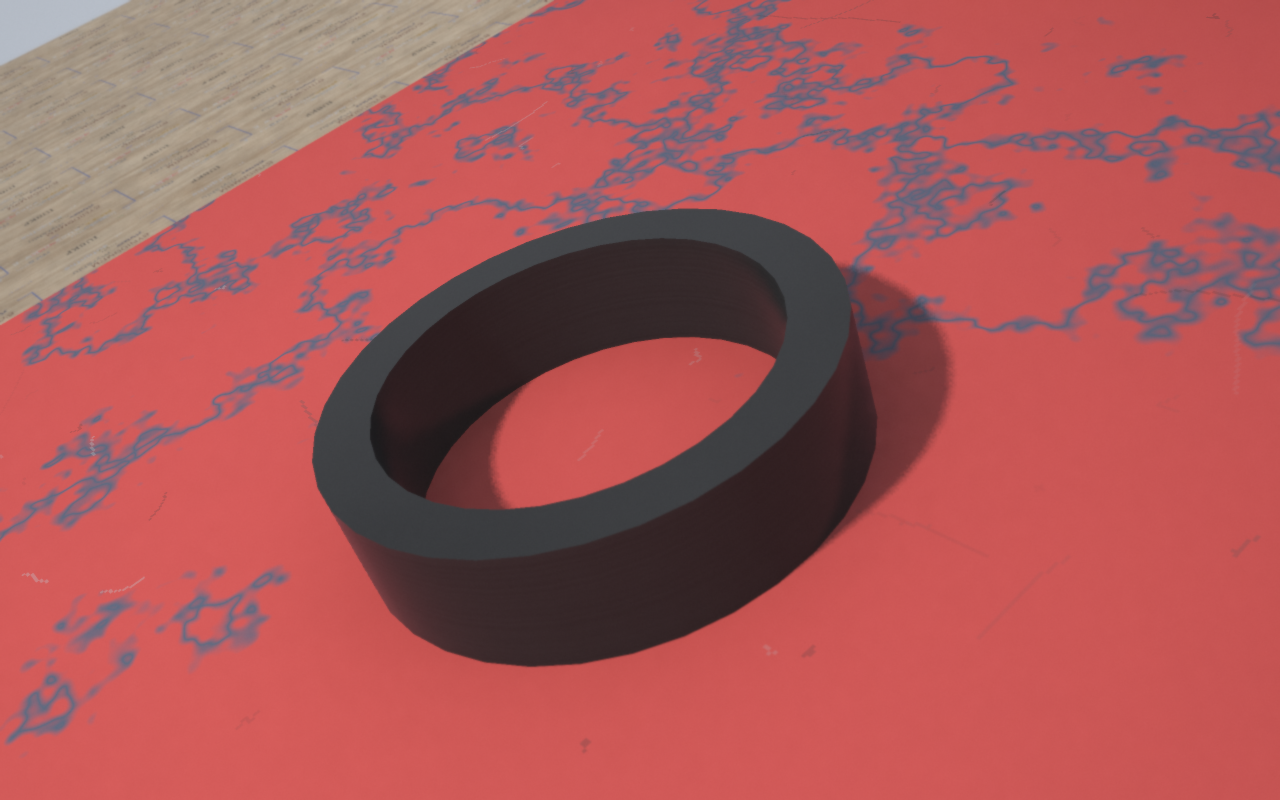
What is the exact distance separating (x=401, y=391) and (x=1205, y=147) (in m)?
0.170

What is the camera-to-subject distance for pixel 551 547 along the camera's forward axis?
0.188 metres

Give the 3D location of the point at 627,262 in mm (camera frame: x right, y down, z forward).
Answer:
(-2, -27, 257)

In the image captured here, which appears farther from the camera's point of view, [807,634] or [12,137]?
[12,137]

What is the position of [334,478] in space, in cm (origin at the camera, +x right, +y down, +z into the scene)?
(-5.2, 1.3, 21.8)

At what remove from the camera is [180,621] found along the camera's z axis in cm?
24.0

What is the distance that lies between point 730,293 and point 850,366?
47mm

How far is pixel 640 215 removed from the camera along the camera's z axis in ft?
0.856

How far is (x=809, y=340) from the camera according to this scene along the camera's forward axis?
210mm

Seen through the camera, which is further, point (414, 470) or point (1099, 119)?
point (1099, 119)

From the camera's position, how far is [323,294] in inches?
12.97

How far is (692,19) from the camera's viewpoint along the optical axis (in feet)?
1.334

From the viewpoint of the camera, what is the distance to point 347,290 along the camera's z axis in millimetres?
327

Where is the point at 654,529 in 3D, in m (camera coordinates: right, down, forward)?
(0.002, 0.019, 0.187)

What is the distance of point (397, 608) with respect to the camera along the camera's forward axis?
8.50 inches

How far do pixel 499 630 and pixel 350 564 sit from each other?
5.0 centimetres

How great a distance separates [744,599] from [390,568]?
0.183ft

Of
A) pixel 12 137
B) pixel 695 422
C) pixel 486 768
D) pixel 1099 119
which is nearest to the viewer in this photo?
pixel 486 768

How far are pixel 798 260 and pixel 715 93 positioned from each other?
0.140 m

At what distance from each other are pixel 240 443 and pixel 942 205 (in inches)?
6.32

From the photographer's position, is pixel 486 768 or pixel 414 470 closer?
pixel 486 768

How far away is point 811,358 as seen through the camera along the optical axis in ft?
0.676

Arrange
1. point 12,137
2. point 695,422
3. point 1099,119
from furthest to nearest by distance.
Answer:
point 12,137, point 1099,119, point 695,422
